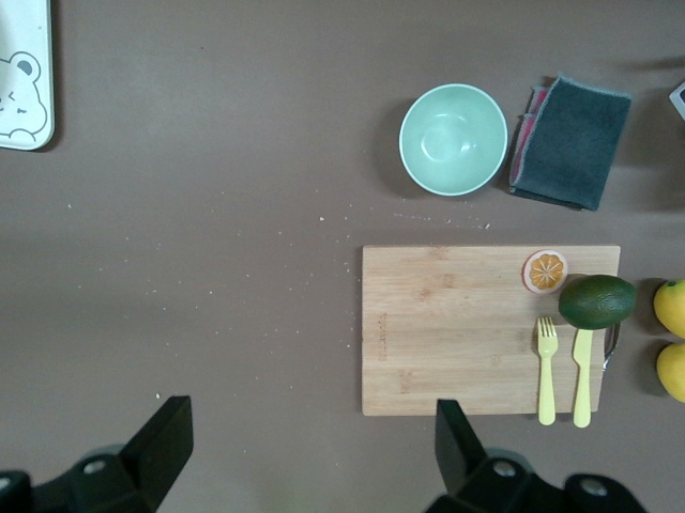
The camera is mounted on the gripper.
remaining fingertip advance to the wooden cutting board seen at [451, 312] (centimeters):
37.0
the wooden cutting board seen at [451, 312] horizontal side vs hand:
right
